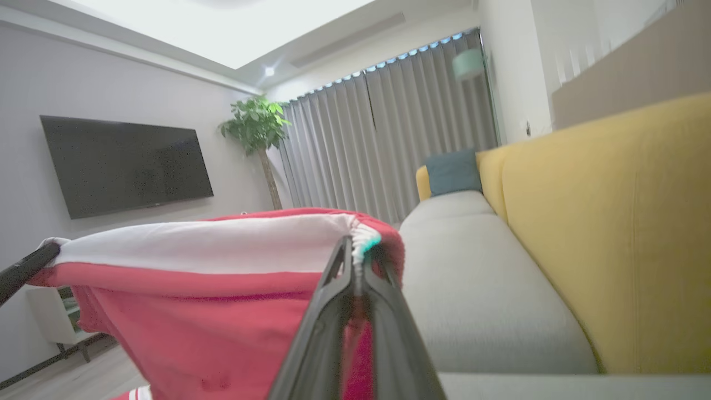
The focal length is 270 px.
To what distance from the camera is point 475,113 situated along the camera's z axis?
327.7 centimetres

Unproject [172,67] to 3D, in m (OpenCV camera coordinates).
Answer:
(-1.872, -1.581, 2.721)

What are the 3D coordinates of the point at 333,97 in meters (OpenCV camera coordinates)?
(-0.314, -1.747, 3.815)

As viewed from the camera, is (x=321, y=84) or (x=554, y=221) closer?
(x=554, y=221)

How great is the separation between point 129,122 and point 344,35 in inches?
97.72

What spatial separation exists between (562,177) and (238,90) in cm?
399.9

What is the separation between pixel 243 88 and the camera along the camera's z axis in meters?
3.683

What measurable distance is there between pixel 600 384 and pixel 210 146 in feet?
11.501

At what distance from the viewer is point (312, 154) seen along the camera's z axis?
4.067 meters

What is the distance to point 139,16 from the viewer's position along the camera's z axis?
7.434ft

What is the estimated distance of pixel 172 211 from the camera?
8.315ft

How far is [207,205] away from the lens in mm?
2891

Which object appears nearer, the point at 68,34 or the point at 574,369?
the point at 574,369

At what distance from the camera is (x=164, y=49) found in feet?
8.593

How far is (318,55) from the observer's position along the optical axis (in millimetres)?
3595

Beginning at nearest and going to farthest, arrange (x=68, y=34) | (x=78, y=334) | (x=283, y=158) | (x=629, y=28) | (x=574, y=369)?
1. (x=574, y=369)
2. (x=629, y=28)
3. (x=78, y=334)
4. (x=68, y=34)
5. (x=283, y=158)

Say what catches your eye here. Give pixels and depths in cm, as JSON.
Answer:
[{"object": "teal cushion", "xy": [453, 170], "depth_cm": 254.0}, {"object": "garment", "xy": [211, 288], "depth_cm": 15.4}]

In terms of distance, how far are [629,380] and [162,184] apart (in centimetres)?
299.8
